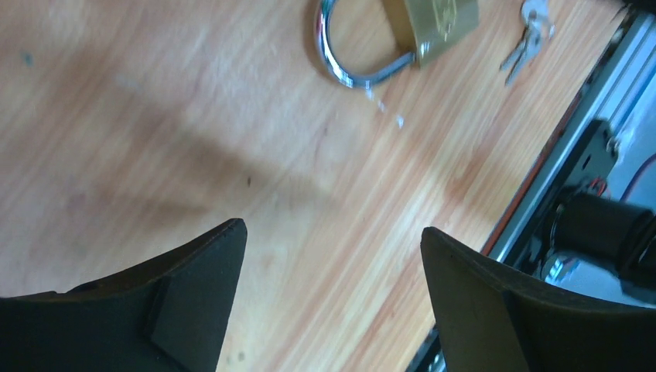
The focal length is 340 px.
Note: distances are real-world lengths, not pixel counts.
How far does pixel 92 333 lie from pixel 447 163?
0.218 metres

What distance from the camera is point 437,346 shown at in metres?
0.295

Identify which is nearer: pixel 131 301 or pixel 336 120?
pixel 131 301

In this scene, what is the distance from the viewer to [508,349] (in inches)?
2.92

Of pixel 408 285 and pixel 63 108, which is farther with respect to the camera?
pixel 408 285

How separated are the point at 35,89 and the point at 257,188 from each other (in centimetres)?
9.1

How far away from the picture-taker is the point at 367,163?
19.8 centimetres

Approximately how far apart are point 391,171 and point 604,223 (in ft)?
0.686

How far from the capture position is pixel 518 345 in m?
0.070

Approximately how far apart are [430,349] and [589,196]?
0.666ft

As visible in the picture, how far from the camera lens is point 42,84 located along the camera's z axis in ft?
0.383

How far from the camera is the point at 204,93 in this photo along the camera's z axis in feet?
0.471

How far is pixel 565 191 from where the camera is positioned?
312 millimetres

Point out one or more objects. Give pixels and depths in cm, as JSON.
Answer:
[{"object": "shackle", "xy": [337, 67], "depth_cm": 16.6}]

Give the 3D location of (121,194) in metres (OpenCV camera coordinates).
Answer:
(-0.089, 0.002, 0.138)

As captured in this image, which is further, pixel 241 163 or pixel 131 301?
pixel 241 163

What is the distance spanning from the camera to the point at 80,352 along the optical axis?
0.188 ft

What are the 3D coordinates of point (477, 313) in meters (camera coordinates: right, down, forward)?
(0.039, 0.034, 0.090)
